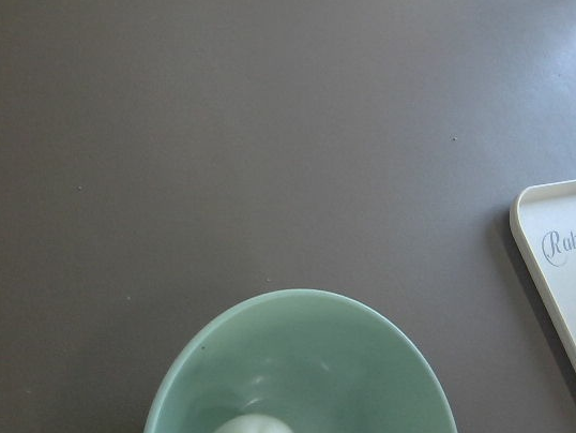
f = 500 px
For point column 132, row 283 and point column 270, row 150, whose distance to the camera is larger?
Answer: point column 270, row 150
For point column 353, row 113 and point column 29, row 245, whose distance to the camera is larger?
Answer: point column 353, row 113
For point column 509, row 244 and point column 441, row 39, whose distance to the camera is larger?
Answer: point column 441, row 39
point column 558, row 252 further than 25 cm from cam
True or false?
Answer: true
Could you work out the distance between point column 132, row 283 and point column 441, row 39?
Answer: 33.9 cm
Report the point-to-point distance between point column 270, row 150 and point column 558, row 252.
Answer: 23.6 cm
